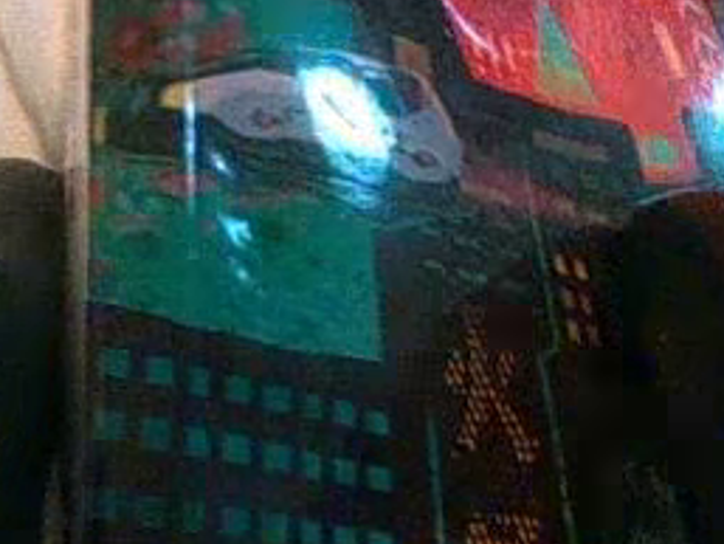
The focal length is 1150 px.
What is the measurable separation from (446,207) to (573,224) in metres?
0.012

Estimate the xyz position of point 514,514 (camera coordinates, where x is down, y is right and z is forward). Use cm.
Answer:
(1.9, 1.2, 9.6)

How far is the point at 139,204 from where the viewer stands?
85mm

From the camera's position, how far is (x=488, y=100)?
0.108 m

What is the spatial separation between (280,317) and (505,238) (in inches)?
1.04

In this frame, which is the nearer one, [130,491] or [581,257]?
[130,491]

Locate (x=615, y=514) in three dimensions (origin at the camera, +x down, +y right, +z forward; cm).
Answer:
(2.0, 2.1, 9.9)

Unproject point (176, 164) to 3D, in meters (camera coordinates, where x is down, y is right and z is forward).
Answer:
(-0.008, -0.014, 0.089)

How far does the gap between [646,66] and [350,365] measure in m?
0.045

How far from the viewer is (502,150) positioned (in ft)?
0.351

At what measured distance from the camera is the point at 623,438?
3.99 inches

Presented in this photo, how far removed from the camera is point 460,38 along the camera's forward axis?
0.108 m

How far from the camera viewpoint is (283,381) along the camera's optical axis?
0.093m

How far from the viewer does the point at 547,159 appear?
0.355 feet

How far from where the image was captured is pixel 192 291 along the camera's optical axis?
8.4 cm

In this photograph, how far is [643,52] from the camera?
4.56 inches

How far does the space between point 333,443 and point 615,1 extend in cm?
5.5

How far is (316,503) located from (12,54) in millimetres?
45
